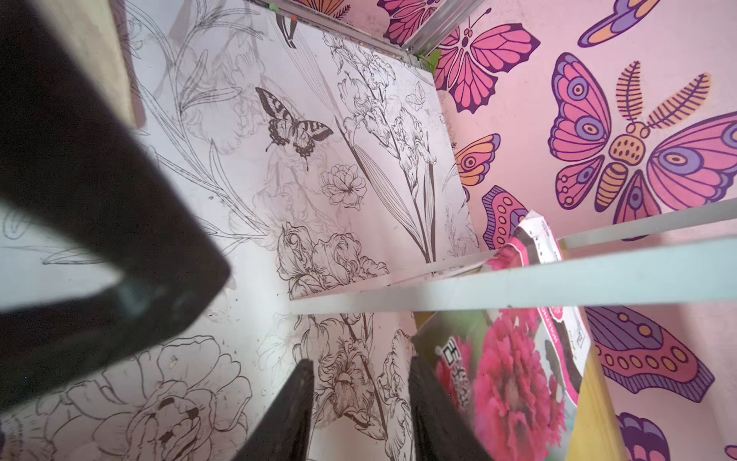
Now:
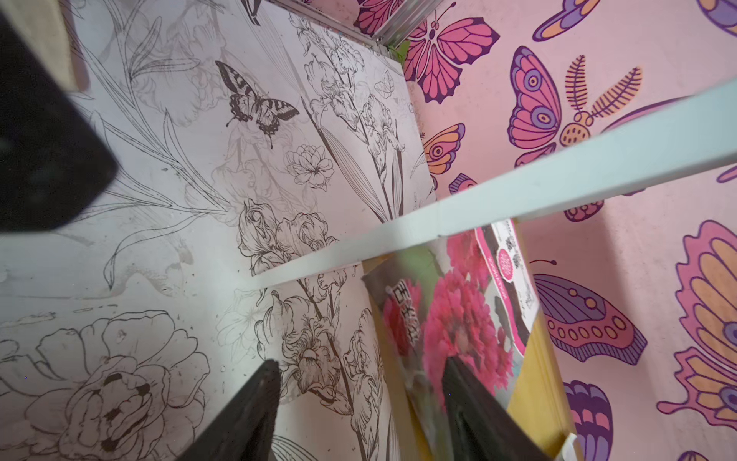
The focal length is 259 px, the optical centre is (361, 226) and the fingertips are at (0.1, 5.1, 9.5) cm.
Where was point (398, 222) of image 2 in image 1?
[458, 282]
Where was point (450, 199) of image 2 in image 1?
[521, 269]
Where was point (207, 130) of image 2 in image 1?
[248, 156]
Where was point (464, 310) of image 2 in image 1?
[513, 360]
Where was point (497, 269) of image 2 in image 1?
[546, 309]
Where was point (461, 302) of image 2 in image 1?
[511, 351]
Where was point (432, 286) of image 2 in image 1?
[481, 338]
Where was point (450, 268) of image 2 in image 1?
[499, 314]
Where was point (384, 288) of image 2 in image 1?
[434, 349]
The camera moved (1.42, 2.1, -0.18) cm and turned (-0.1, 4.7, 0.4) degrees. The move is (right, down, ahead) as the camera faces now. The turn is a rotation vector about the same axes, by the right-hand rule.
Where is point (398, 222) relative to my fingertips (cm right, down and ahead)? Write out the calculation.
Same point in image 1: (458, 282)
Lens distortion: small
With the camera's turn undone = (458, 282) rotated by (0.1, -4.7, -0.4) degrees = (435, 279)
Disparity in y = 279 − 222 = 57 px
Pixels from centre = 279 − 226 = 53 px
Depth = (focal length × move down − pixels from centre × move ahead) ÷ disparity = (259 × 2.1 − 53 × (-0.18)) ÷ 57 = (543.9 − (-9.54)) ÷ 57 = 553.44 ÷ 57 = 9.7 cm
Right of the camera = (x − centre x) × depth ÷ focal length = (398 − 361) × 9.7 ÷ 259 = 1.4 cm
Down from the camera = (y − centre y) × depth ÷ focal length = (222 − 226) × 9.7 ÷ 259 = -0.1 cm
Offset = (right, down, depth) − fingertips = (1.4, -0.1, 9.7) − (0.1, 5.1, 9.5) = (1.3, -5.2, 0.2) cm
Between the fingers? no
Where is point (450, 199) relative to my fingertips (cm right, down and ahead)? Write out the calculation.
Same point in image 1: (521, 269)
Lens distortion: small
With the camera's turn undone = (521, 269) rotated by (0.1, -4.7, -0.4) degrees = (493, 266)
Disparity in y = 266 − 199 = 67 px
Pixels from centre = 266 − 226 = 40 px
Depth = (focal length × move down − pixels from centre × move ahead) ÷ disparity = (259 × 2.1 − 40 × (-0.18)) ÷ 67 = (543.9 − (-7.2)) ÷ 67 = 551.1 ÷ 67 = 8.2 cm
Right of the camera = (x − centre x) × depth ÷ focal length = (450 − 361) × 8.2 ÷ 259 = 2.8 cm
Down from the camera = (y − centre y) × depth ÷ focal length = (199 − 226) × 8.2 ÷ 259 = -0.9 cm
Offset = (right, down, depth) − fingertips = (2.8, -0.9, 8.2) − (0.1, 5.1, 9.5) = (2.7, -6.0, -1.3) cm
Between the fingers? no
